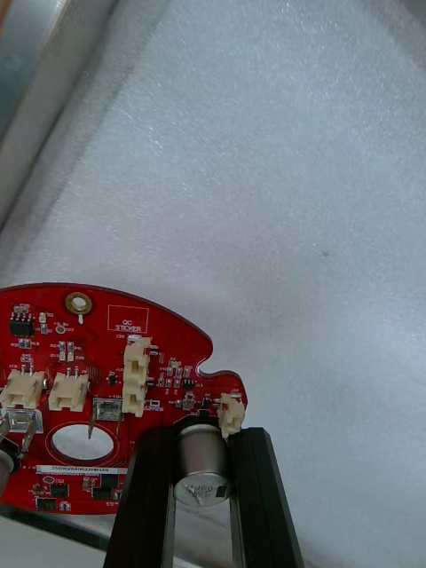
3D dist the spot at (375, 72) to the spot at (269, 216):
5.9 cm
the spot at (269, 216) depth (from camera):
13.2 cm
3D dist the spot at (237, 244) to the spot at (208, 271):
1.6 cm
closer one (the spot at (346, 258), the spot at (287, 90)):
the spot at (287, 90)
